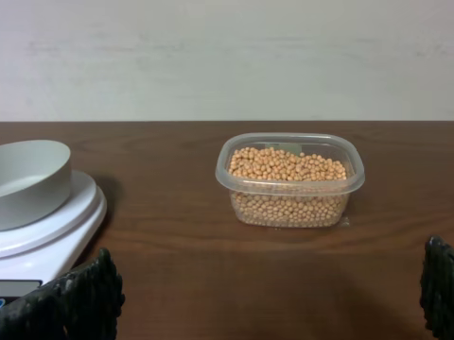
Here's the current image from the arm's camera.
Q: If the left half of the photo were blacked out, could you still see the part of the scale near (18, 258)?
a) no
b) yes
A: a) no
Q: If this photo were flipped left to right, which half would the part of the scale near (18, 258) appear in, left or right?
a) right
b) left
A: a) right
